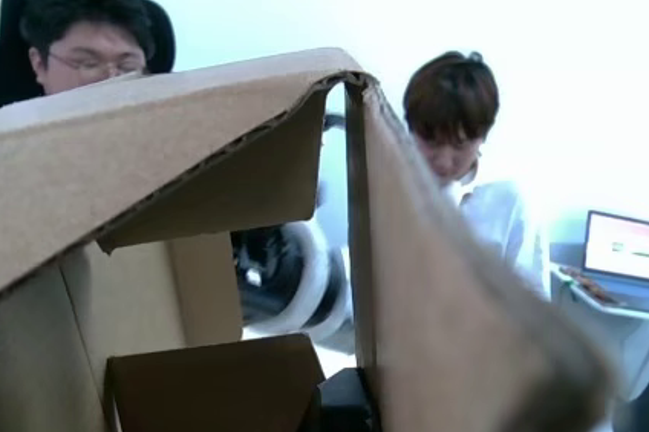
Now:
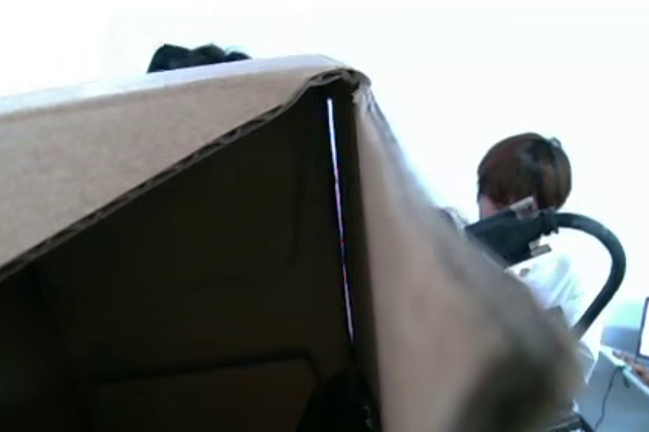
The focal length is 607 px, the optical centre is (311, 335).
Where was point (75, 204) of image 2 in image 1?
on the gripper
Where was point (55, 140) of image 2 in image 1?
on the gripper
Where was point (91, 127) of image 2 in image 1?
on the gripper
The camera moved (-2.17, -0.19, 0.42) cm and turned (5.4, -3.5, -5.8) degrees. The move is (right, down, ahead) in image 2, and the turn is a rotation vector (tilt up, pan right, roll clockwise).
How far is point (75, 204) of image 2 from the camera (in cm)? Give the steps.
Same point in image 1: it moves with the camera, so can't triangulate
Depth by eye ≈ 5.1 cm
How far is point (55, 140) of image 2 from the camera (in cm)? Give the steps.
Same point in image 1: it moves with the camera, so can't triangulate
Depth by eye ≈ 5.5 cm
